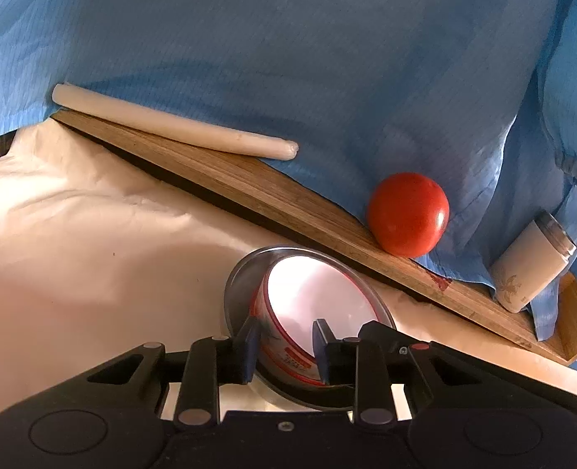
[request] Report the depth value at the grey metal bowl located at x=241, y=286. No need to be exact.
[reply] approx. 7 inches
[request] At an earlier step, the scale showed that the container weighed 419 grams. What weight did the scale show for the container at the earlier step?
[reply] The scale showed 419 grams.
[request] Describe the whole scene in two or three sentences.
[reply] A black gripper reaches over a round metal dish that holds a white container with a red rim, all on a beige cloth. Behind it, a wooden board runs diagonally across the view, with a pale rod, a round red object and a beige cylinder with a dark metallic end along it. Blue fabric hangs across the background.
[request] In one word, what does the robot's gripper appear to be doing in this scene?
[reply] Grasping
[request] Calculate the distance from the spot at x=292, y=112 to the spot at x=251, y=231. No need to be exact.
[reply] approx. 4 inches
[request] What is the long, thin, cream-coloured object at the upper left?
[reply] A smooth cream-coloured rod
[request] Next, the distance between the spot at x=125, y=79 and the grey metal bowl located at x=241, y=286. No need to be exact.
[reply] approx. 8 inches
